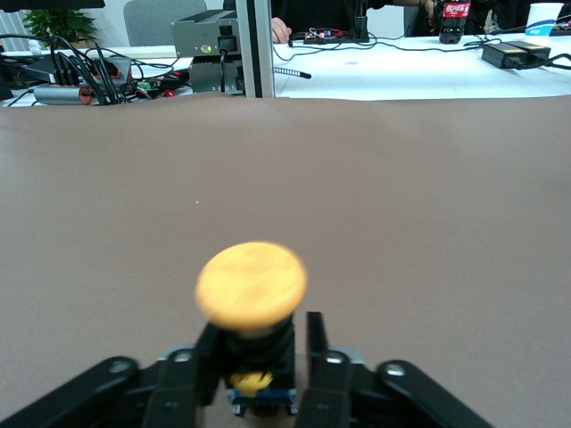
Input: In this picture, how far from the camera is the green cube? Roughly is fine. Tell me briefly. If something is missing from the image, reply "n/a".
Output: n/a
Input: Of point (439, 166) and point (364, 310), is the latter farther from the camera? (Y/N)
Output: N
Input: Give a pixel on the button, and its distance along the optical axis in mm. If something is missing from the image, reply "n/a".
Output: (252, 285), 115 mm
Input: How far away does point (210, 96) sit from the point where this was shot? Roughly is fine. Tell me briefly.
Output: Roughly 572 mm.
